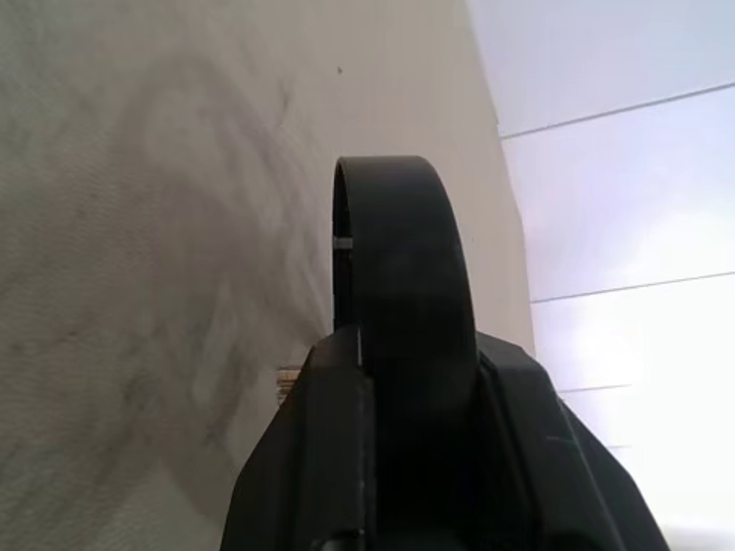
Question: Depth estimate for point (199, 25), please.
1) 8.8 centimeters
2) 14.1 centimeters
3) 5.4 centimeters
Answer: 2)

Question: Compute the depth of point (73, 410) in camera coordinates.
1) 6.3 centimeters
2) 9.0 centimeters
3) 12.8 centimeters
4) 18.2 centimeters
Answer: 2)

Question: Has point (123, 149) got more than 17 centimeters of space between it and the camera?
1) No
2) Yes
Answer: 1)

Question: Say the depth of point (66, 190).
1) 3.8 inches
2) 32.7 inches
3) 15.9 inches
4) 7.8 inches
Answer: 1)

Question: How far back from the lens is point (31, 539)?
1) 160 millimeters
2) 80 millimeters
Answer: 2)

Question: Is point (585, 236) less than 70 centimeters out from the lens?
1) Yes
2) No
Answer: 2)

